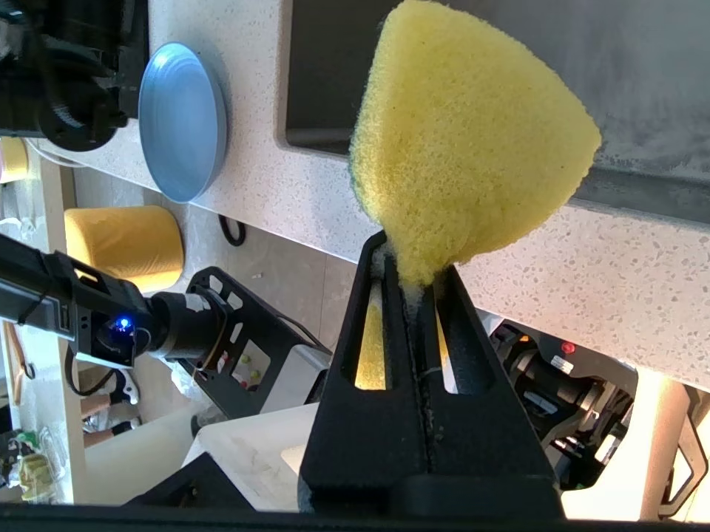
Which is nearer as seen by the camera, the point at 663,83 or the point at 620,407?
the point at 663,83

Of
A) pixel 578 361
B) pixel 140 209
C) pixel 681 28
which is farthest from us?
pixel 140 209

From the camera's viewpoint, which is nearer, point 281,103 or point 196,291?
point 281,103

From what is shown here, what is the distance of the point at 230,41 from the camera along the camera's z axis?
0.554 m

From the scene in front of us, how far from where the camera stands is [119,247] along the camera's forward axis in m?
2.204

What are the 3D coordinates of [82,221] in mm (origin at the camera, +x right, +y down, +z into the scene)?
(-1215, -200, 2125)

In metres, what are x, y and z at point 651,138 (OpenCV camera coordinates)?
(0.289, -0.124, 0.458)

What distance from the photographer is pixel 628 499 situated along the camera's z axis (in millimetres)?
923

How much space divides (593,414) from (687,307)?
862 mm

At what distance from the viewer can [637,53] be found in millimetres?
452

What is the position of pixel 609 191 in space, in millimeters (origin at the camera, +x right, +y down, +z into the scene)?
(199, -58, 371)

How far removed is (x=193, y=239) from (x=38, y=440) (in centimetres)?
115.6

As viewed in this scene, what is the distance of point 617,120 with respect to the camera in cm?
47.4

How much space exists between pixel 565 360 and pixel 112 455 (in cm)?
161.2

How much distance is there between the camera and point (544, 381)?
3.416 ft

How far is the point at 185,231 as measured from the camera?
8.015 feet

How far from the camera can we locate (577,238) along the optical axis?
332 mm

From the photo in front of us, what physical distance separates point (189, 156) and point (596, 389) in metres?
0.930

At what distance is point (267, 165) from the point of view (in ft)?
1.793

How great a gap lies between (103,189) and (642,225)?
10.830 feet

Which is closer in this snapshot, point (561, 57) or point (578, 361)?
point (561, 57)

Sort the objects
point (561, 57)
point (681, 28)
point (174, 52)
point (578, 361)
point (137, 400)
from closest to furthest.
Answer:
point (681, 28) < point (561, 57) < point (174, 52) < point (578, 361) < point (137, 400)

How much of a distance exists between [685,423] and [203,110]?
3.215 feet
